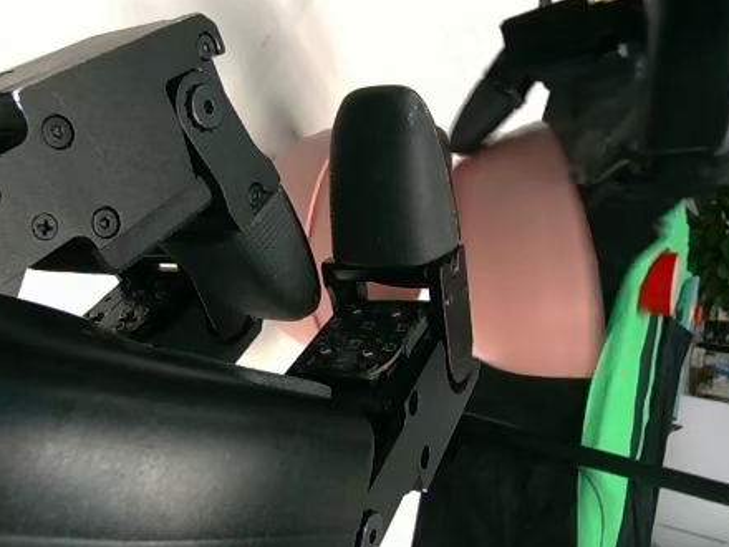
What's the camera's distance to pixel (391, 542)? Answer in m.
Somewhere near 0.555 meters.

What distance separates pixel (468, 52) from the camera? Answer in m.
It's 0.560 meters away.

More than 0.6 meters between the camera and pixel (333, 47)? Reply YES or NO.
NO

Where along the depth axis is pixel (315, 87), counting from the camera? Answer in m.
That's 0.372 meters.

Tell me by how much pixel (603, 411) is farther from the camera than pixel (562, 330). Answer in m.
About 0.614 meters further away.

Depth reading at pixel (284, 50)? Answer in m.
About 0.342 meters from the camera.

